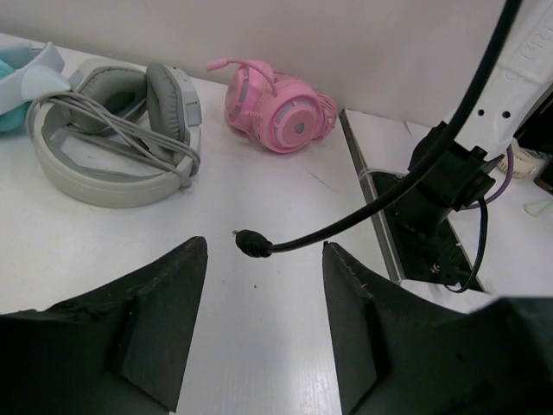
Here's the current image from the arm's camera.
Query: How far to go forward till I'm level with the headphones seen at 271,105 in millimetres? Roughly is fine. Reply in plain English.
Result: The axial distance from the jaws to the headphones seen at 271,105 is 308 millimeters.
